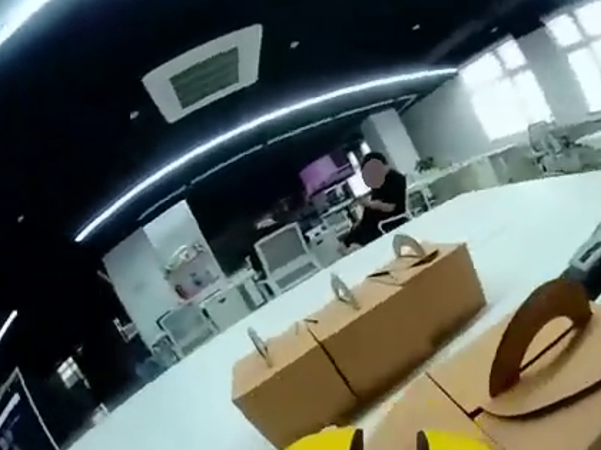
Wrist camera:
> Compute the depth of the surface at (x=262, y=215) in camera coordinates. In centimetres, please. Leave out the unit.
495.2
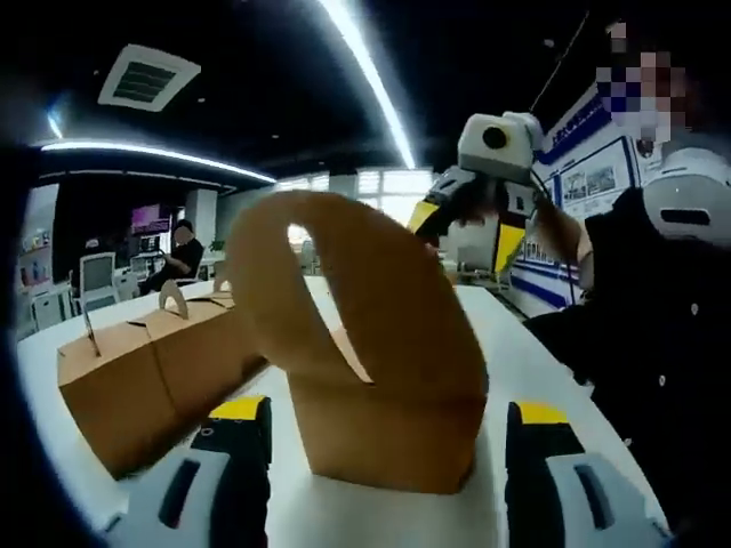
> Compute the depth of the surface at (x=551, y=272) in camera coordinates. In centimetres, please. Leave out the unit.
232.8
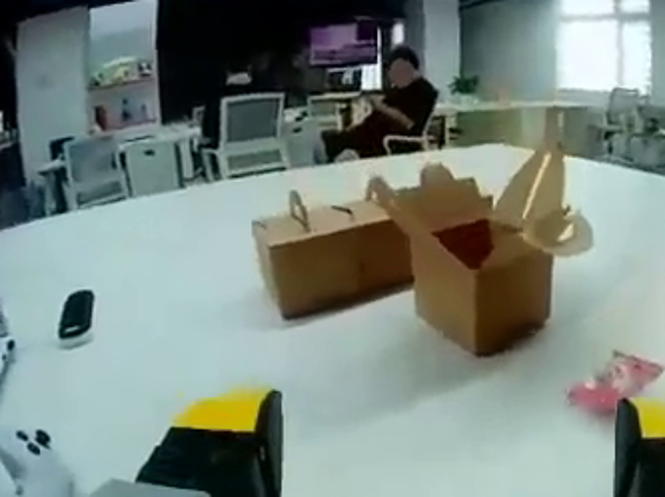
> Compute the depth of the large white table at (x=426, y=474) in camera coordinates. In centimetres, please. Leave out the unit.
23.5
